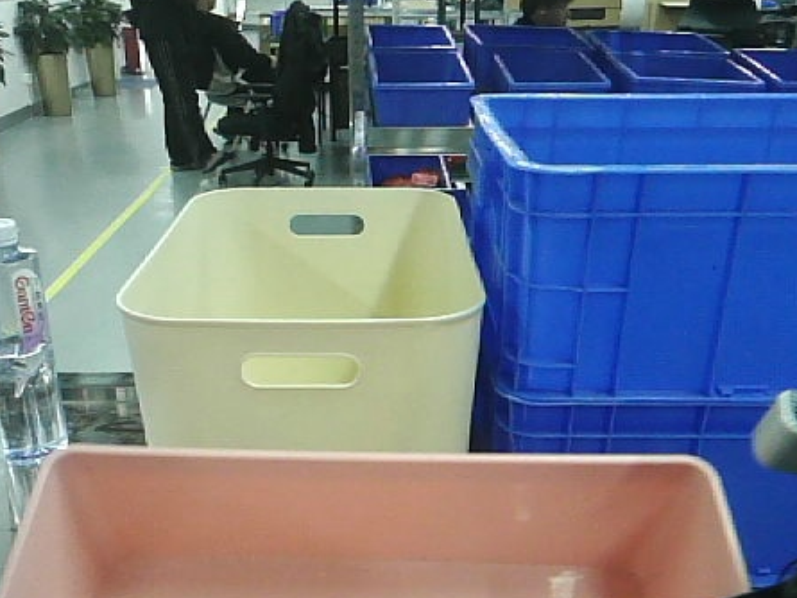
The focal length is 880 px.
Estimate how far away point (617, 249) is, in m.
0.57
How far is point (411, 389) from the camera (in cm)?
58.6
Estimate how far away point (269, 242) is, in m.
0.90
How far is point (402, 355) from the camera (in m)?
0.57
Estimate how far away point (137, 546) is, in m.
0.49
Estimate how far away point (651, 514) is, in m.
0.46
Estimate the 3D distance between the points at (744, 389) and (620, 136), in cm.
33.0
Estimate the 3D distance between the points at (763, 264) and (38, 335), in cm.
61.4
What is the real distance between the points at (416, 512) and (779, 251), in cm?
31.2
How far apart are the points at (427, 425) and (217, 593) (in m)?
0.19
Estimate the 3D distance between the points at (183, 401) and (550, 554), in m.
0.26
